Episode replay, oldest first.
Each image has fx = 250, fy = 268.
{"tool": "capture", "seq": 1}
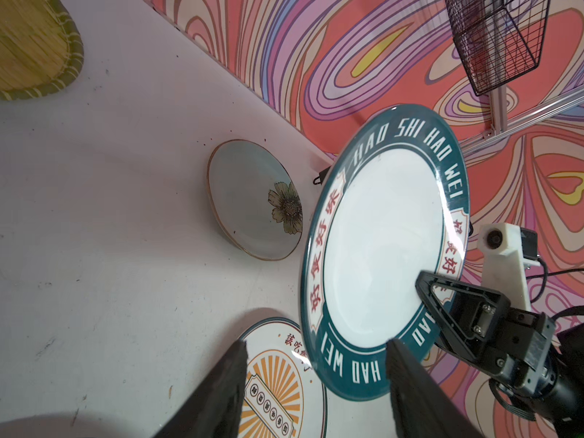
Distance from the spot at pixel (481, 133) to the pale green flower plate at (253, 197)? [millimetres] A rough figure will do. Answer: 773 millimeters
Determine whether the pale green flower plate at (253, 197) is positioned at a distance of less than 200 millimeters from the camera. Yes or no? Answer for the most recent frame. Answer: no
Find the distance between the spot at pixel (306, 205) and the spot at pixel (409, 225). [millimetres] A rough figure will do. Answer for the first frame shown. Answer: 353 millimeters
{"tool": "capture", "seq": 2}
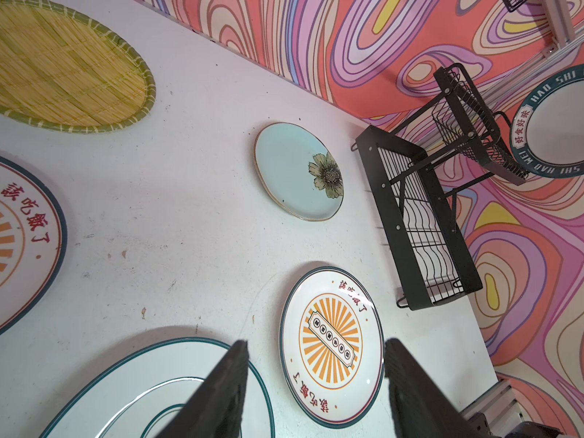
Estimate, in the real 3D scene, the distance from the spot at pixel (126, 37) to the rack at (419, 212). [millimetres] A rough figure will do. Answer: 695 millimeters
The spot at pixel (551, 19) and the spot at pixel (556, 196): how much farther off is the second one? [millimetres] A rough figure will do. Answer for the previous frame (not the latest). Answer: 120 millimeters
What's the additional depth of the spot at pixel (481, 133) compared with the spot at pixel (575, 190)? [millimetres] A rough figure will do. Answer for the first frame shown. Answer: 167 millimeters
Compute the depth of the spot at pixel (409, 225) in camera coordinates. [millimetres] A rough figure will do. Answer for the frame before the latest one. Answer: 199 millimeters
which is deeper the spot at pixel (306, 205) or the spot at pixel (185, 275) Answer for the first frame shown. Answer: the spot at pixel (306, 205)
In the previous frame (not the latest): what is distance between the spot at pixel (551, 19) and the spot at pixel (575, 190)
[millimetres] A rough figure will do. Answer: 389 millimeters
